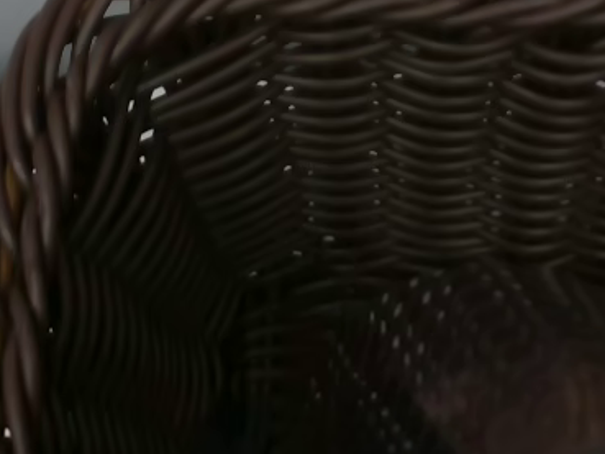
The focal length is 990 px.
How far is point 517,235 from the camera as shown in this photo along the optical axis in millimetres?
221

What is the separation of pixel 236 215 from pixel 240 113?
0.034m

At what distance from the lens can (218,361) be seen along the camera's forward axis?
223 mm

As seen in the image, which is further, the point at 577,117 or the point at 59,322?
the point at 577,117

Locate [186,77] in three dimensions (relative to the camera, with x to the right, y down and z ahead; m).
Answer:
(-0.020, -0.026, 0.172)

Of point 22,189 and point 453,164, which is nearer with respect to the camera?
point 22,189

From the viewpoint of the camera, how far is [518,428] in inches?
6.73

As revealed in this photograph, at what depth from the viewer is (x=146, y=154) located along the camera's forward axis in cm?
18.0

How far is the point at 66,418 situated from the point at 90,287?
2.1cm

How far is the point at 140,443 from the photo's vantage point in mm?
183

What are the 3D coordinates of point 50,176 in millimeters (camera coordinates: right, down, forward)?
(-39, -8, 152)

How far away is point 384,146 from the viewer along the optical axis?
19.8 centimetres

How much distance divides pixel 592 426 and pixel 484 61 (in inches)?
2.53

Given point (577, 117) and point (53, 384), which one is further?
point (577, 117)

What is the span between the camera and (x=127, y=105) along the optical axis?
0.550 ft

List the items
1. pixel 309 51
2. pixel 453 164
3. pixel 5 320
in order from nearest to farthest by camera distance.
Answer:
pixel 5 320 < pixel 309 51 < pixel 453 164

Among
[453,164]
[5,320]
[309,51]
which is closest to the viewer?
[5,320]

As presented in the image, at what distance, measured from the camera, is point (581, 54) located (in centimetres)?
17.1

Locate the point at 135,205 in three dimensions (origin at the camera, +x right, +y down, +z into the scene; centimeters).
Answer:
(-3.0, -0.4, 17.8)

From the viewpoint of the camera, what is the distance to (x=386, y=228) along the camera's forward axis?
0.737 feet

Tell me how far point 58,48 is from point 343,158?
0.066 m

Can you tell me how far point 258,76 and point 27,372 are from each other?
2.59 inches

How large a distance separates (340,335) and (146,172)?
6.9cm
